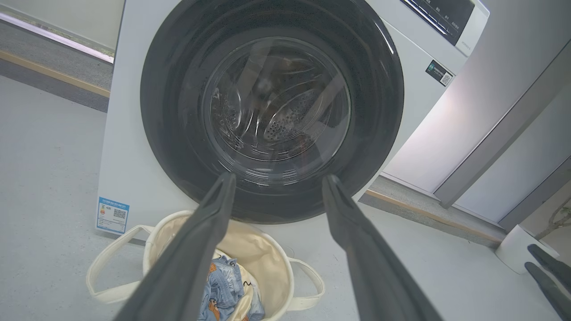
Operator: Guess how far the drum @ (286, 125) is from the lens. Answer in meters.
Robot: I'd say 0.510 m.
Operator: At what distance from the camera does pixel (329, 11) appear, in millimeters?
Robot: Estimated at 348 mm.
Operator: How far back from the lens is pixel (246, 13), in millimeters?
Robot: Roughly 337 mm.
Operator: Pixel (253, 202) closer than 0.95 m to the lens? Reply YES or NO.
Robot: YES
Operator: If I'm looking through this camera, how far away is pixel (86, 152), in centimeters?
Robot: It's about 76.0 cm away.
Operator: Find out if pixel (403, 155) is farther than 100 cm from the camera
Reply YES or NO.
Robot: YES
